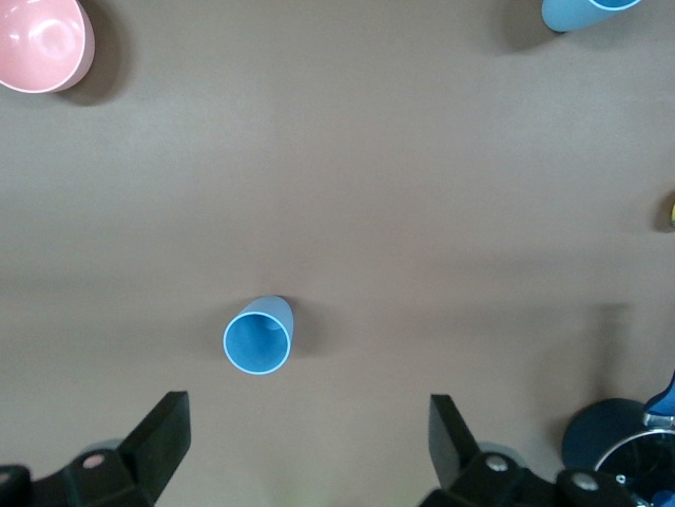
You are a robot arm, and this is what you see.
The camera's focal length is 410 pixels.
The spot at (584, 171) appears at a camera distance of 21.0 in.
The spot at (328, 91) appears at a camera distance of 20.3 in.
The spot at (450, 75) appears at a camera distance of 20.1 in.
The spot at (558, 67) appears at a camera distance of 20.0 in.
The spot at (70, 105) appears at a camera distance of 20.5 in.
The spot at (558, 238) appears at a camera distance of 21.7 in.
